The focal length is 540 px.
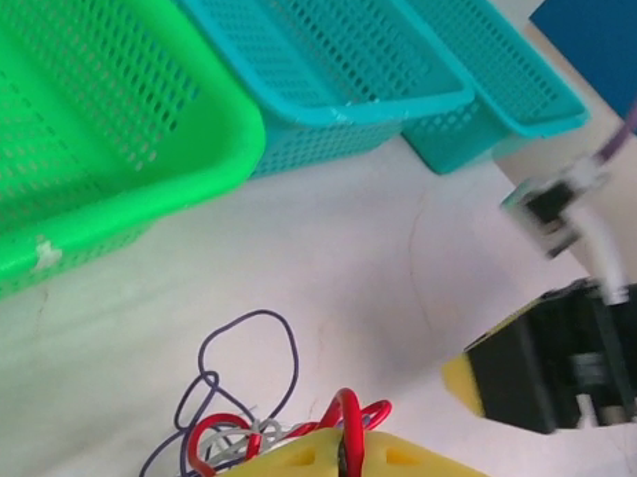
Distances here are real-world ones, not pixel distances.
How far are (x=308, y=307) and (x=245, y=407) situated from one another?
0.089 meters

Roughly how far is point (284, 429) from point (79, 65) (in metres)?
0.244

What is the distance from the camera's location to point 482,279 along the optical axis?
0.493 m

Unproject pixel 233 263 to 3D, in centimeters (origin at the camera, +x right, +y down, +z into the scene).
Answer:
(-5.4, 1.6, 34.8)

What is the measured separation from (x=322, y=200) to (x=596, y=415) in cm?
25.7

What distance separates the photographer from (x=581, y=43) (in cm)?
64.8

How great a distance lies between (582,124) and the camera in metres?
0.604

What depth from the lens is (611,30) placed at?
0.624 m

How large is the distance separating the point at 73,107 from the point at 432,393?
0.979 ft

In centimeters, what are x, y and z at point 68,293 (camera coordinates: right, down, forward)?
(-12.6, 2.8, 27.7)

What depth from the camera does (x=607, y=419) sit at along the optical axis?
0.242 m

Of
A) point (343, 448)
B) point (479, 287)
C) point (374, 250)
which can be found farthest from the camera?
point (479, 287)

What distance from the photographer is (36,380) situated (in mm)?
246

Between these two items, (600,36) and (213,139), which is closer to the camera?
(213,139)

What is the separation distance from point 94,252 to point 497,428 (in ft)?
0.978

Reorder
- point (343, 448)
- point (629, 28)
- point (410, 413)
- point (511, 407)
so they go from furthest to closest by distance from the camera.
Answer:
1. point (629, 28)
2. point (410, 413)
3. point (511, 407)
4. point (343, 448)

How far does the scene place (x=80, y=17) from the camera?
321 millimetres

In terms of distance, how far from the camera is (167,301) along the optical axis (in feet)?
1.004

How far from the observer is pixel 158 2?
11.82 inches

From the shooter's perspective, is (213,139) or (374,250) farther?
(374,250)

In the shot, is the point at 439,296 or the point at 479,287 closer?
the point at 439,296

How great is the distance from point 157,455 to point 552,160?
0.617 meters

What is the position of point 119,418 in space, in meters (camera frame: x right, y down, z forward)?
(-0.093, 0.085, 0.254)
